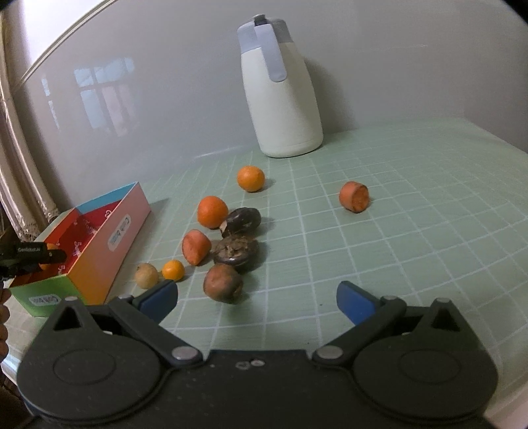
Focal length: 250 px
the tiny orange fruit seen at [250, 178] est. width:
4 centimeters.
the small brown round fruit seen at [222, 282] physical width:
3 centimeters.
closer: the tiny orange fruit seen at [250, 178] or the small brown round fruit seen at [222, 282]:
The small brown round fruit.
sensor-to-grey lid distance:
33 centimeters.
